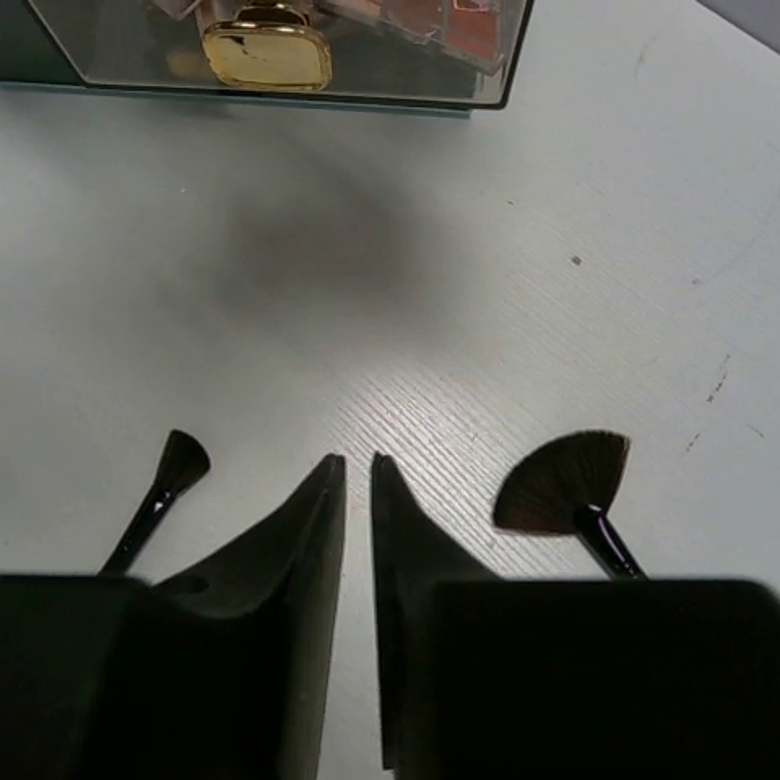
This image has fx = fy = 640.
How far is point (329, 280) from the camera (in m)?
0.389
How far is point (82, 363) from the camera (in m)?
0.377
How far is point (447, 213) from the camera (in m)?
0.401
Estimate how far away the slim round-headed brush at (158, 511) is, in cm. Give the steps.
Physical size ≈ 7.2 cm
Edge pixels: (136, 558), (195, 439)
Apparent size = √((195 - 136)² + (558 - 439)²) = 133 px
Distance from the camera = focal length · physical size / apparent size = 640 · 7.2 / 133 = 34.6 cm
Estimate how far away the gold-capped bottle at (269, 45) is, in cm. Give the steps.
Physical size ≈ 3.9 cm
Edge pixels: (203, 45), (329, 45)
Apparent size = 329 - 203 = 126 px
Distance from the camera = focal length · physical size / apparent size = 640 · 3.9 / 126 = 19.8 cm
